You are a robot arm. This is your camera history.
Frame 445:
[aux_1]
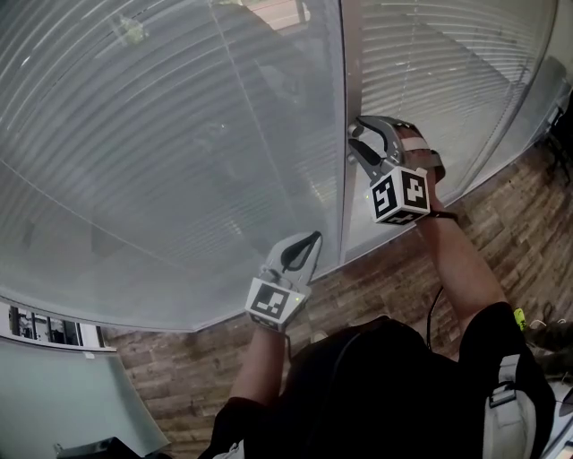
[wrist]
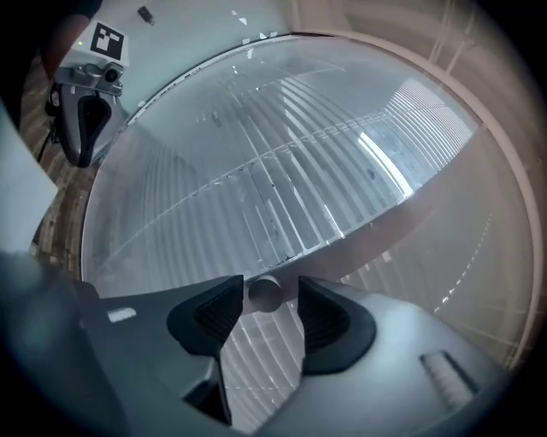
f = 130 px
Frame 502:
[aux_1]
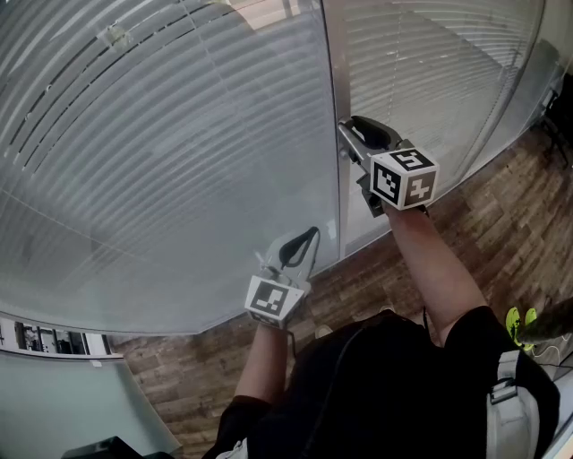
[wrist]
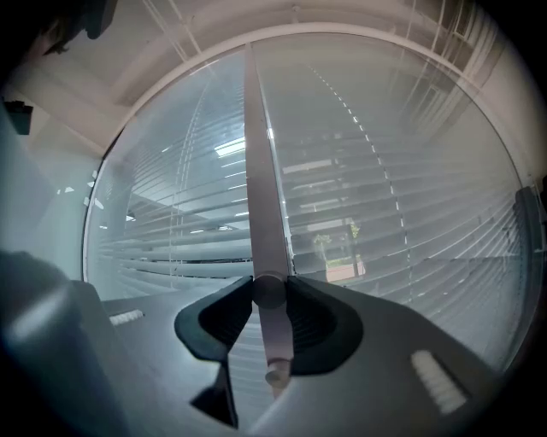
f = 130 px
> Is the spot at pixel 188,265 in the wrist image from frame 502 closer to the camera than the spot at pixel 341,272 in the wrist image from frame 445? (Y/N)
N
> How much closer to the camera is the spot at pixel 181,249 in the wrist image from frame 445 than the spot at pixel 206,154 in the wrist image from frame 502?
0.033 meters
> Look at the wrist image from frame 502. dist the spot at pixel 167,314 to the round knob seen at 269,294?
roughly 0.211 meters
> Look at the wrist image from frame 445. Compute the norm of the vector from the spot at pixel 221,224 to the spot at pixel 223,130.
roughly 0.198 meters
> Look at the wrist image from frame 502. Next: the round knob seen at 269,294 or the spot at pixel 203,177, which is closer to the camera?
the round knob seen at 269,294
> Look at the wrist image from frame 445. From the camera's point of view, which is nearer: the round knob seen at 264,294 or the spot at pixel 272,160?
the round knob seen at 264,294
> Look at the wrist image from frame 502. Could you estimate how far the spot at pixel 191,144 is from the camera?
roughly 0.222 meters
